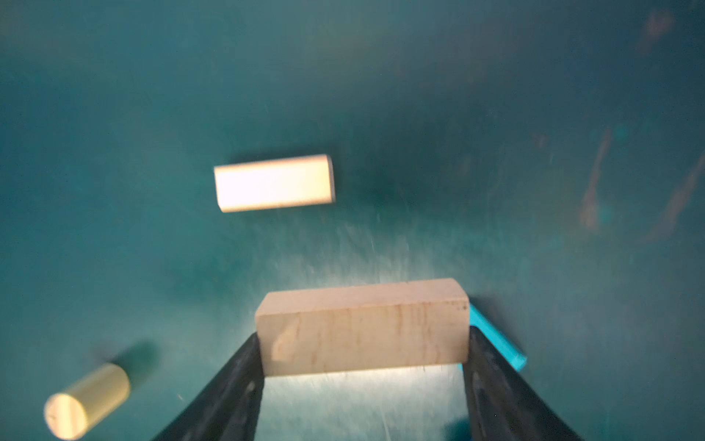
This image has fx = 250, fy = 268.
camera distance: the tan bar at <362, 316> less than the tabletop at <495, 114>?
yes
camera distance: the spot at <77, 131> less than the spot at <428, 60>?
no
camera distance: the spot at <132, 239> less than the spot at <564, 365>?
no
The spot at <382, 189> is less than 2.8 inches from camera, true?
no
In three-dimensional space, how far apart are the tabletop at <495, 114> and the tan bar at <362, 316>?
about 5.6 inches
Could you check if the spot at <269, 99> is closer to the camera than 9 inches?
yes
Could you work out the distance between the spot at <132, 239> and the spot at <77, 131>?
about 3.4 inches
